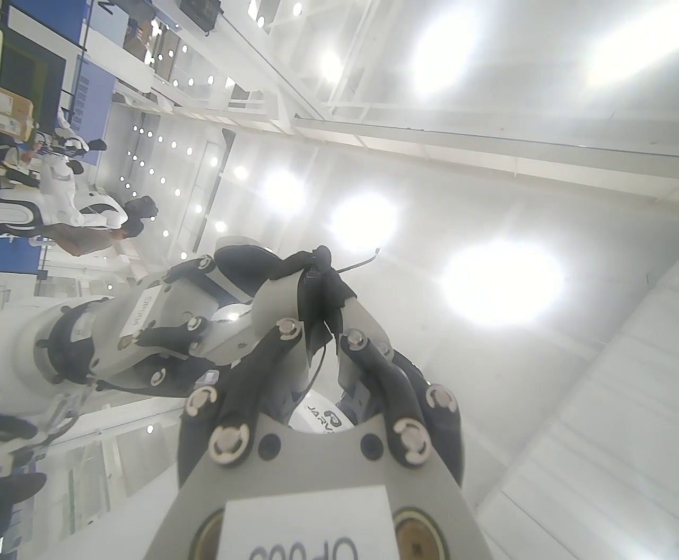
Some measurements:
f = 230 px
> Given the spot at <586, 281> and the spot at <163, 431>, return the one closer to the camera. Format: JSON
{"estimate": "spot at <586, 281>"}
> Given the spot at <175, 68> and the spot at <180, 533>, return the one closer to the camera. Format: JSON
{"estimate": "spot at <180, 533>"}
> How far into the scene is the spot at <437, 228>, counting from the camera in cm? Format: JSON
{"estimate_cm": 410}
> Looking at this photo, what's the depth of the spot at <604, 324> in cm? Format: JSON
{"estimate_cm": 340}
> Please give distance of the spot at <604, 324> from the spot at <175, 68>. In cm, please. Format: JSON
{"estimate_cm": 908}
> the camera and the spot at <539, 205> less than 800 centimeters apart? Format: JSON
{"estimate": true}
